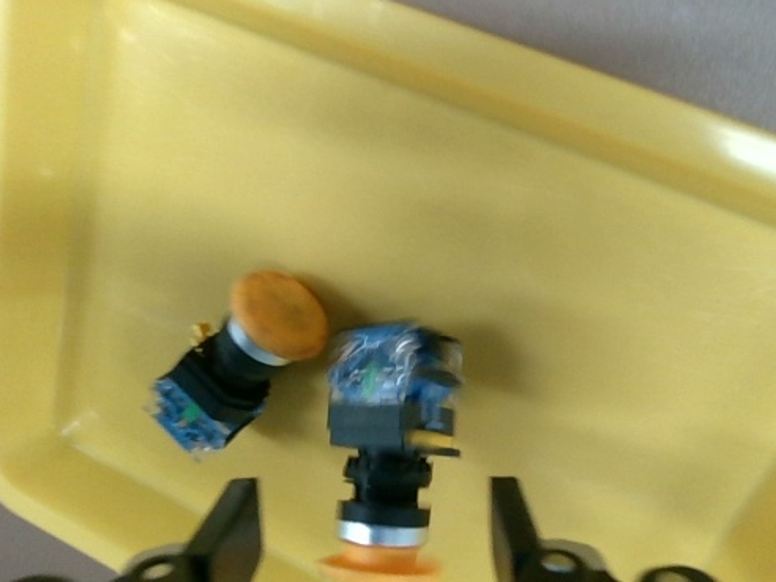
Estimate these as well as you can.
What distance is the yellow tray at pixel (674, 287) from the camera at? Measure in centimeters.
~19.7 cm.
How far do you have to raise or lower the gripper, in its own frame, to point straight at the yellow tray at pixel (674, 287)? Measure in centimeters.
5.4 cm up.
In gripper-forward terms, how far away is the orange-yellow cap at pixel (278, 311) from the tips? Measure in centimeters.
~6.2 cm.
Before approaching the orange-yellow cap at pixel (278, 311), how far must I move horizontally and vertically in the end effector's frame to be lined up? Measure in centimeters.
3.7 cm to the left; 4.2 cm up.
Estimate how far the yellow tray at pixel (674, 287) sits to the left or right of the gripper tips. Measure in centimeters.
9.5 cm to the right.
